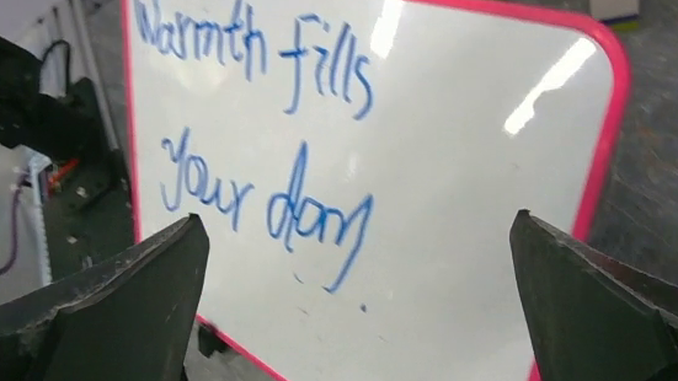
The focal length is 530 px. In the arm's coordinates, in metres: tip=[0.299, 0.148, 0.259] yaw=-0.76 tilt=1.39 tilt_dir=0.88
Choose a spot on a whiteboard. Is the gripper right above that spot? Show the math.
Whiteboard: at (362, 113)
Going straight down, the gripper lands at: (468, 322)
Gap right in the image ≈ -0.035 m
Gap up in the image ≈ 0.099 m
Image right, in the arm's axes = (cos(yaw), sin(yaw)) = (cos(-0.76), sin(-0.76)) = (0.725, -0.689)
Image up, in the arm's axes = (-sin(yaw), cos(yaw)) = (0.689, 0.725)
Move = gap right × image right + gap up × image up = -0.035 × (0.725, -0.689) + 0.099 × (0.689, 0.725) = (0.043, 0.096) m
Goal = tip + move = (0.299, 0.148) + (0.043, 0.096) = (0.342, 0.244) m
Length of the move = √(0.043² + 0.096²) = 0.105 m
Lined up (within 0.02 m)? 0.105 ≥ 0.02, so no
